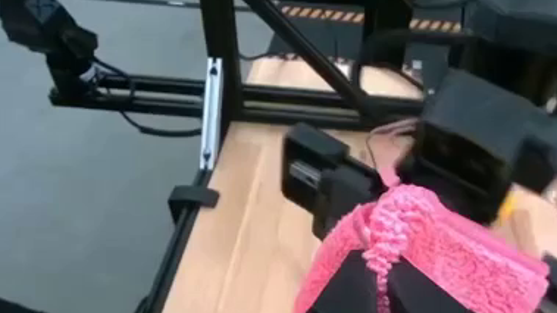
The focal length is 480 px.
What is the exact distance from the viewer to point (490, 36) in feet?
0.832

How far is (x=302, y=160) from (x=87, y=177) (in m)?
1.650

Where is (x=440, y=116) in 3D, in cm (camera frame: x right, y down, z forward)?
(7.8, -1.9, 22.5)

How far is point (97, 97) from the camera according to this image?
0.780 meters

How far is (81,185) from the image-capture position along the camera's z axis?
1.743m

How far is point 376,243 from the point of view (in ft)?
0.341

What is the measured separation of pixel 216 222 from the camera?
60.5cm

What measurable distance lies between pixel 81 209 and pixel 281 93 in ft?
3.747

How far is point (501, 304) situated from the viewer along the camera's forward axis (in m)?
0.114

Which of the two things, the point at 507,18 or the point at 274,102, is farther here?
the point at 274,102

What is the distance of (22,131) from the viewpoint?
199.2 cm

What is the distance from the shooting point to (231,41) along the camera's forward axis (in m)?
0.676

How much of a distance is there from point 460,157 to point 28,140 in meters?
2.000

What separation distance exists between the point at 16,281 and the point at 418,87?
1.278 m

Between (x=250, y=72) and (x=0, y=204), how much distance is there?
4.103 feet

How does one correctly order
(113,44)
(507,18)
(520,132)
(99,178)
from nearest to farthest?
(520,132)
(507,18)
(99,178)
(113,44)

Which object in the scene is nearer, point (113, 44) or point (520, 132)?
point (520, 132)

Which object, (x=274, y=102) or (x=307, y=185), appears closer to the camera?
(x=307, y=185)

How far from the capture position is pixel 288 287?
0.528 m

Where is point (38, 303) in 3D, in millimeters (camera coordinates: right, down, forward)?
(-663, 413, 1395)

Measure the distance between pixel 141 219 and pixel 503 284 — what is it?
1.594 m

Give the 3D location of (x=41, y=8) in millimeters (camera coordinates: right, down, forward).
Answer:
(-314, -198, 697)

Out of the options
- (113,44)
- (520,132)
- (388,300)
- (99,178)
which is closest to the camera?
(388,300)
